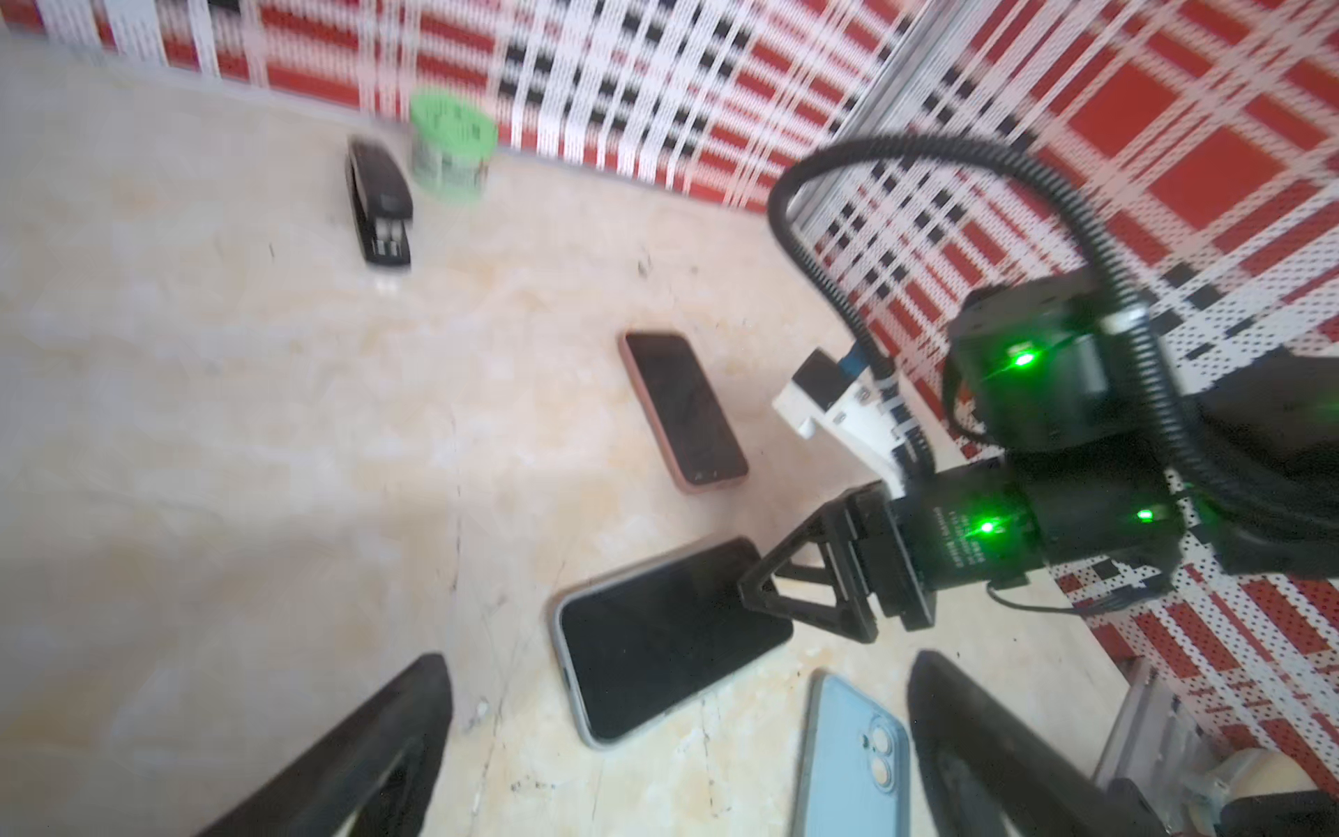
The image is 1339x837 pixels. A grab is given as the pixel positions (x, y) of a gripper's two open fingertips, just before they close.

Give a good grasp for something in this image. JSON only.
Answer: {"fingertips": [[335, 199], [416, 206]]}

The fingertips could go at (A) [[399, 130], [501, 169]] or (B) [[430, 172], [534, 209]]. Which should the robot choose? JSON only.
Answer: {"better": "A", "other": "finger_hits_object"}

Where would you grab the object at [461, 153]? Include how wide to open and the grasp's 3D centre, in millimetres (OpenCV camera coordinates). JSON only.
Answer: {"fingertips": [[395, 137], [503, 175]], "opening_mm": 87, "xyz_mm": [-202, -212, 416]}

